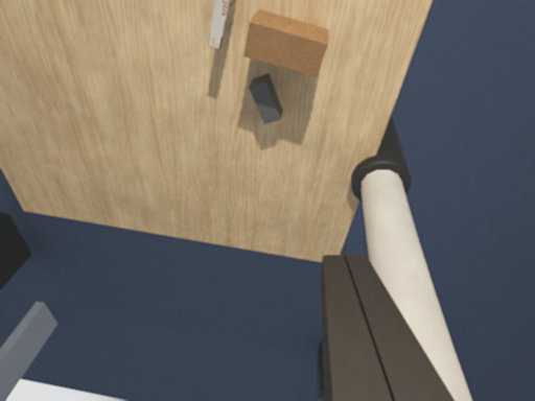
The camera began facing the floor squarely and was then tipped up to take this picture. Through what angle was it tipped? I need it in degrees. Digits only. 41
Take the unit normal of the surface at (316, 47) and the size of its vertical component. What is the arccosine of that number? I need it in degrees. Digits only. 1
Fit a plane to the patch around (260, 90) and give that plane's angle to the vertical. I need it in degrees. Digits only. 89
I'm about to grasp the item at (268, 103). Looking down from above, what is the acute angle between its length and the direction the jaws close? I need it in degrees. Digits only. 69
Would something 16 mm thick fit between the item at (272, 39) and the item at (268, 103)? Yep.
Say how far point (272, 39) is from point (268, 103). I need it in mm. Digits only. 97
